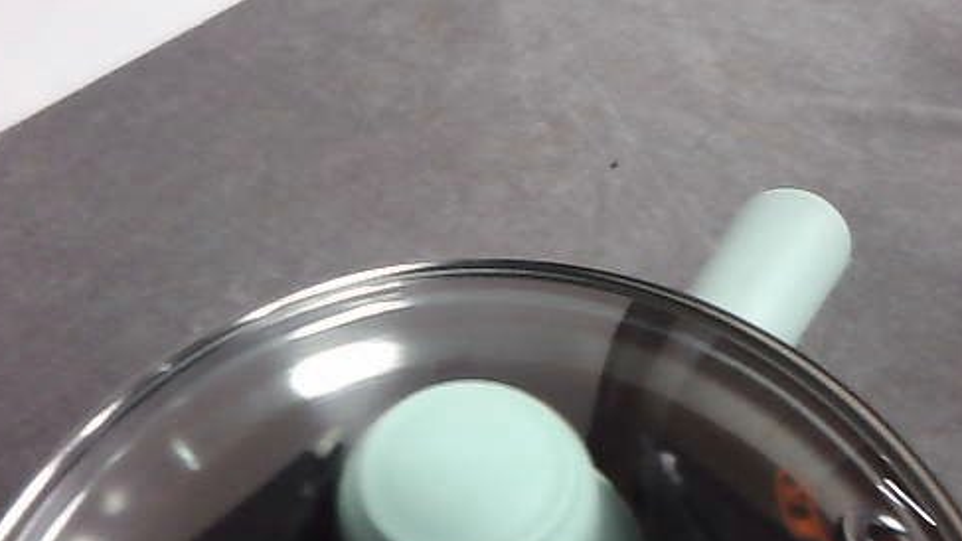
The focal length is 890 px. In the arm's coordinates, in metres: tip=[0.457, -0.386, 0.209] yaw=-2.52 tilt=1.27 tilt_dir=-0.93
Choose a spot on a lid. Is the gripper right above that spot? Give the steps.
Lid: pixel (611, 348)
Going straight down, the gripper lands at: (500, 465)
Offset right in the picture: about 0.021 m
Offset up in the picture: about 0.054 m
Picture right, in the arm's axes = (cos(yaw), sin(yaw)) = (cos(-2.52), sin(-2.52)) = (-0.813, -0.582)
Picture up, in the arm's axes = (-sin(yaw), cos(yaw)) = (0.582, -0.813)
Move = offset right * picture right + offset up * picture up = 0.021 * (-0.813, -0.582) + 0.054 * (0.582, -0.813) = (0.014, -0.056) m
Target = tip + move = (0.457, -0.386) + (0.014, -0.056) = (0.471, -0.442) m
Length of the move = sqrt(0.014^2 + (-0.056)^2) = 0.058 m
Lined up (within 0.02 m)? 0.058 >= 0.02, so no
